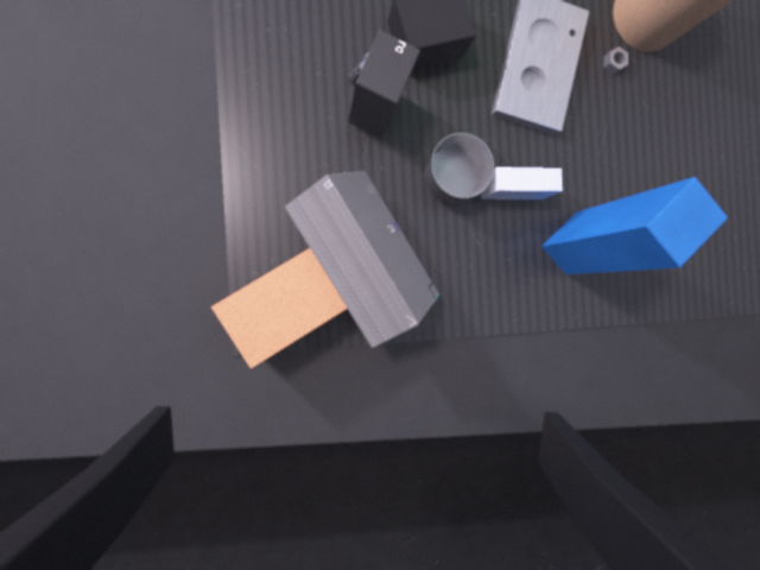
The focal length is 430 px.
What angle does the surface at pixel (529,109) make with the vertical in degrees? 90
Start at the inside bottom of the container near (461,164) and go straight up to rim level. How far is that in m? 0.031
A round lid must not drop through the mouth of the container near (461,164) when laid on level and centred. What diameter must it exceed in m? 0.054
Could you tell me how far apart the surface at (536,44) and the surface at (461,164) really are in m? 0.140
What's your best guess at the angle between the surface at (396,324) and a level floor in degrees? 33
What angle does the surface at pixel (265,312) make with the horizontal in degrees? 0
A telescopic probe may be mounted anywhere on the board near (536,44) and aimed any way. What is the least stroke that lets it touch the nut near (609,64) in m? 0.031
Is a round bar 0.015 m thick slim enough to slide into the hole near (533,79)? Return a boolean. true
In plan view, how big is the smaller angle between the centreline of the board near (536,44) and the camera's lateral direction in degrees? 76
